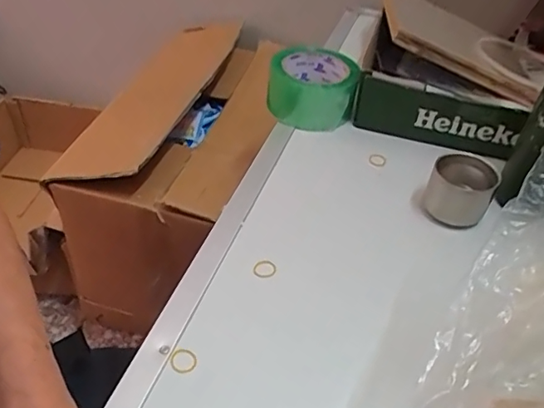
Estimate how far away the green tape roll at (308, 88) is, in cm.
64.1
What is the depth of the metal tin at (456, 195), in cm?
52.2
